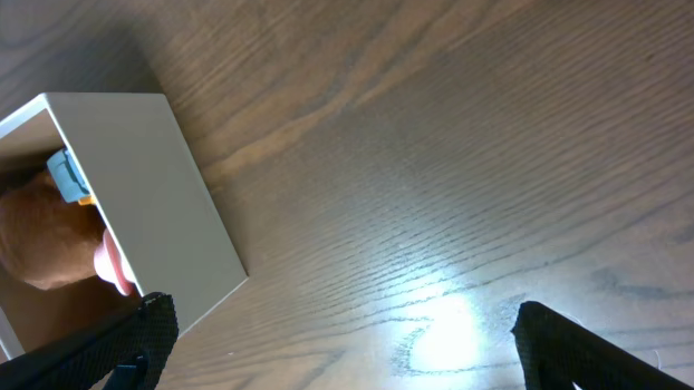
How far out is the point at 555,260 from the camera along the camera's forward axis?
0.844ft

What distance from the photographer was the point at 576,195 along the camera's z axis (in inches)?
9.59

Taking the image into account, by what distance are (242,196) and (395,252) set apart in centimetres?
14.2

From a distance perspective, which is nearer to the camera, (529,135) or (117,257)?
(529,135)

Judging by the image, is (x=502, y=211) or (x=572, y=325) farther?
(x=502, y=211)

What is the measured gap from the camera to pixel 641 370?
2.46 inches

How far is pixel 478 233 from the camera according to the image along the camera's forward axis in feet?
0.882

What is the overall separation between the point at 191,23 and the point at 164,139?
99 mm

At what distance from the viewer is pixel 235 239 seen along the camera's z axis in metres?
0.335

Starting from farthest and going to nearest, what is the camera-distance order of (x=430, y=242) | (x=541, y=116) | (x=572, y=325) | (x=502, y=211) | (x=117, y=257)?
(x=117, y=257) > (x=430, y=242) > (x=502, y=211) > (x=541, y=116) > (x=572, y=325)

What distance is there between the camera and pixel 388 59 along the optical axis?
10.14 inches

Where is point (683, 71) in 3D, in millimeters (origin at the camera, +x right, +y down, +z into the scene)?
(196, -72, 212)

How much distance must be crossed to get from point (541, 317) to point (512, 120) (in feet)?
0.619

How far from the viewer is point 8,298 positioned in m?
0.318

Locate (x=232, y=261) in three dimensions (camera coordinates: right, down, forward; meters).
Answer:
(-0.105, 0.061, 0.329)

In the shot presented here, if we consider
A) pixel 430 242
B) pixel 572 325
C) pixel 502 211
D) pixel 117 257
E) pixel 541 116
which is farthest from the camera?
pixel 117 257

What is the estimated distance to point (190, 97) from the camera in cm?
31.3

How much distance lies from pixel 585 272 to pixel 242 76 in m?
0.297

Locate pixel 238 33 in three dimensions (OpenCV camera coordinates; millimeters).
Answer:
(-87, -129, 286)

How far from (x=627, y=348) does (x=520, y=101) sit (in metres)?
0.191

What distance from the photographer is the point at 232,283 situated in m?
0.321

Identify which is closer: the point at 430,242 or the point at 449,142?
the point at 449,142

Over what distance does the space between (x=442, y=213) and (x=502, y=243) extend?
0.157 feet
